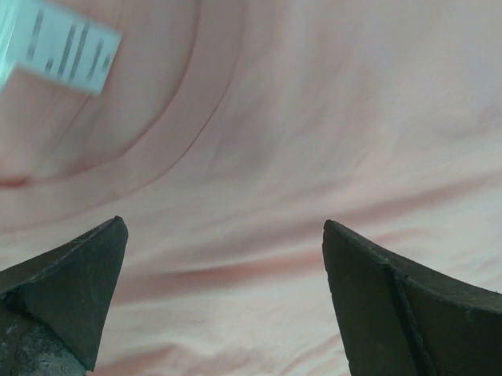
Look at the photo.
- The salmon-pink t-shirt at <354, 108> lands on which side, left or right, if the image is flipped side-to-side?
= left
- If the camera rolled a full turn around its lens axis, which side of the image would the salmon-pink t-shirt at <354, 108> be on, right or left?
= right
